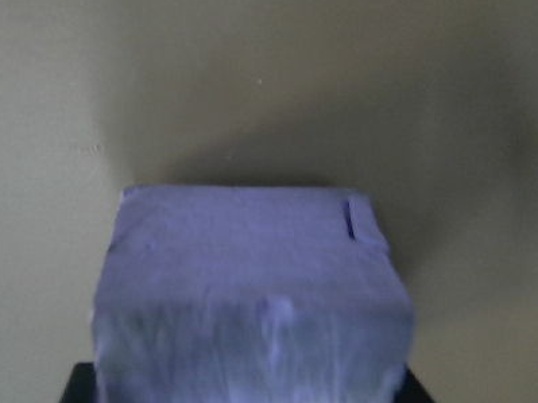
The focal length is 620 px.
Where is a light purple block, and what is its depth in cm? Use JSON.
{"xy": [254, 317], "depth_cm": 12.1}
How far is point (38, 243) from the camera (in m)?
0.182
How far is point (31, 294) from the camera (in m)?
0.189
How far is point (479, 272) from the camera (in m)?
0.179
